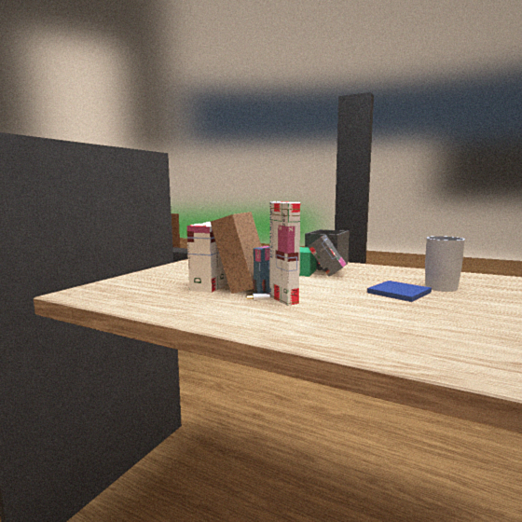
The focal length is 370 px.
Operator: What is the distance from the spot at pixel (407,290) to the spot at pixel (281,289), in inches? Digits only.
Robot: 8.3
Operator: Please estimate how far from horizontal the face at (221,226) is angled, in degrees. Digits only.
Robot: 90
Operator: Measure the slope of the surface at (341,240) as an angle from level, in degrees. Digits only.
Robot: 90
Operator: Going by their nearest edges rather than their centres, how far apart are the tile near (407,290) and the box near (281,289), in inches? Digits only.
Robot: 5.2
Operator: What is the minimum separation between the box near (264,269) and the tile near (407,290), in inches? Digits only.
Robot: 6.2
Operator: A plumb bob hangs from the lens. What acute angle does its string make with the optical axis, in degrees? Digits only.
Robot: 79
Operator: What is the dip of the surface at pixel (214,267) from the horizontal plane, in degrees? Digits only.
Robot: 90
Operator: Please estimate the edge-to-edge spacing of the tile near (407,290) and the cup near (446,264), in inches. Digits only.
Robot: 0.7
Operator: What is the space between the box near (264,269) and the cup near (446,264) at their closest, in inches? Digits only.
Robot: 10.6
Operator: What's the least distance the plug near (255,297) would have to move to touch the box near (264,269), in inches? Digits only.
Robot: 0.2
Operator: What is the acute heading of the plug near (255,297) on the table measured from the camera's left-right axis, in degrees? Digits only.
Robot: 7
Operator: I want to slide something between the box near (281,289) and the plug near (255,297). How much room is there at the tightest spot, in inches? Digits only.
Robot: 0.3
